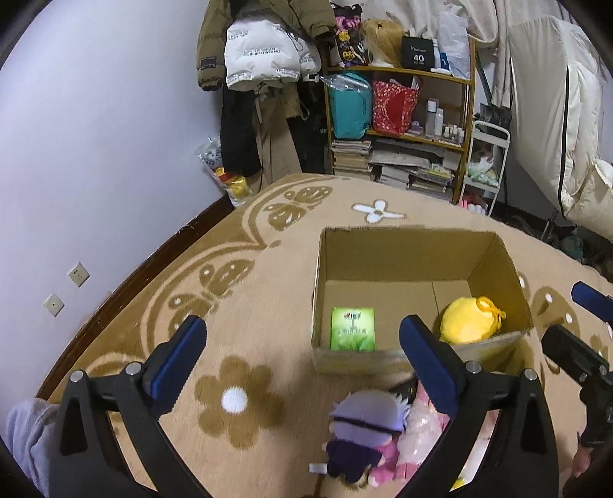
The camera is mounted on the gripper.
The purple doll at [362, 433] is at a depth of 17.1 centimeters.
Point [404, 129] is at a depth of 92.6 centimeters.
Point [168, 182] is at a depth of 100.8 centimeters.
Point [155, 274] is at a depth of 106.0 centimeters.
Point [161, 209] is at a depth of 102.4 centimeters.
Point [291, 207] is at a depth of 53.6 centimeters.
